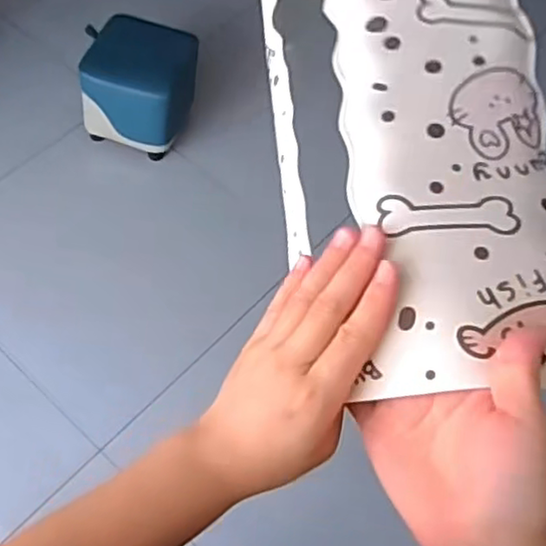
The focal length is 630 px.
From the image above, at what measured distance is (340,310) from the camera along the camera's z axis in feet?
1.163

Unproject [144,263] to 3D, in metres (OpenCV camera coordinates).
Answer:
(-0.415, -0.024, 1.964)

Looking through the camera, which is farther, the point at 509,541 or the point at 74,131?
the point at 74,131

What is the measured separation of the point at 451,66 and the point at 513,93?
0.127 feet

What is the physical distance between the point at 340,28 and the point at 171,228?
5.181ft

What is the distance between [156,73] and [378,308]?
5.040ft

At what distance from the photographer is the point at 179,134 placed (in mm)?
1947

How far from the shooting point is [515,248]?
0.370 m

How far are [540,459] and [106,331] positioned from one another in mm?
1730

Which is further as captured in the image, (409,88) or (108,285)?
(108,285)

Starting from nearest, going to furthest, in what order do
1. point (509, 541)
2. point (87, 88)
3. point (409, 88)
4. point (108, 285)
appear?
point (509, 541)
point (409, 88)
point (87, 88)
point (108, 285)

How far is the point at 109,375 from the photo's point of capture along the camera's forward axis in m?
1.880

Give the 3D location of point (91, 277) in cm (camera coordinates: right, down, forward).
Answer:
(-57.3, 1.8, 191.0)

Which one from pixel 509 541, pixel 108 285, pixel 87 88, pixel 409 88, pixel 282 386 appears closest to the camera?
pixel 509 541

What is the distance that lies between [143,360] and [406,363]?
1655 mm

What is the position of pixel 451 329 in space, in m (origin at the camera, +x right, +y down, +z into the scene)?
(0.089, 0.031, 0.347)

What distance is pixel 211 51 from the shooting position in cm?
187.5

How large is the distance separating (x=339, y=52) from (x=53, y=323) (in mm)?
1607

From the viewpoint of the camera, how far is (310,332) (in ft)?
1.177

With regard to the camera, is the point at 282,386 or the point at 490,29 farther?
the point at 490,29

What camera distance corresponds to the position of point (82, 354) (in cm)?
187.3

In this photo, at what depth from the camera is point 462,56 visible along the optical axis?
0.419m

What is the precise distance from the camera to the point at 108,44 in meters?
1.756
